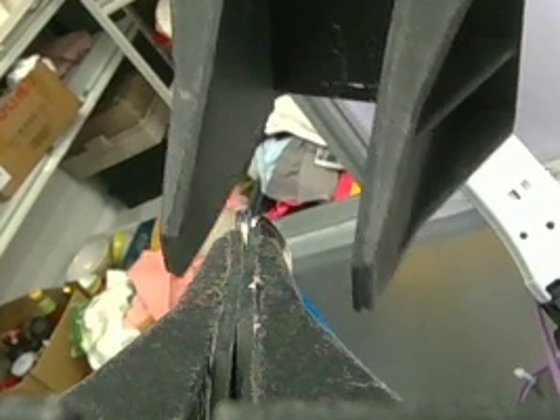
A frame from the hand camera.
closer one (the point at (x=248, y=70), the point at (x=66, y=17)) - The point at (x=248, y=70).
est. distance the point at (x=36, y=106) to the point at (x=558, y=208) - 7 feet.
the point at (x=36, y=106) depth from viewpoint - 8 feet.
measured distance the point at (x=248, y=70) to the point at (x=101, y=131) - 9 feet.
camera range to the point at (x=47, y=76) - 8 feet.
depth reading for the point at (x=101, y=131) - 10 feet.
